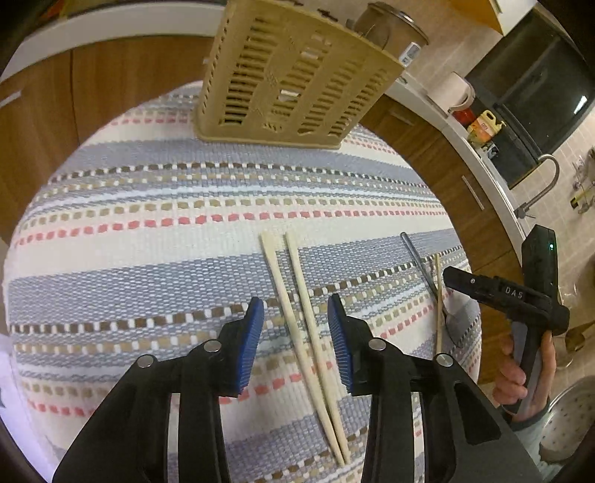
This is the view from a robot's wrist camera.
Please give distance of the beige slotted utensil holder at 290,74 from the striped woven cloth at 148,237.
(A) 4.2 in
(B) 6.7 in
B

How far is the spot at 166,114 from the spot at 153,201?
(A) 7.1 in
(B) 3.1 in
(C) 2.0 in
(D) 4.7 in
D

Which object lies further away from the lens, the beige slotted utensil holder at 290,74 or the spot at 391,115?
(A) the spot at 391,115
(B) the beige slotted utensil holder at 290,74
A

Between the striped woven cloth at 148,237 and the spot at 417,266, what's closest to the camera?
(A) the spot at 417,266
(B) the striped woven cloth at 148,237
B

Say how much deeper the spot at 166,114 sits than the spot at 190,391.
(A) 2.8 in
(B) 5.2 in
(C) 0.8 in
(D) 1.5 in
B

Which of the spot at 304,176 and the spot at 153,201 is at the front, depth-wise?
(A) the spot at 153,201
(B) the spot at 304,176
A

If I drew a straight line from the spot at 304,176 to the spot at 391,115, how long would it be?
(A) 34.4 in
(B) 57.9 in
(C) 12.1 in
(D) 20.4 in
D

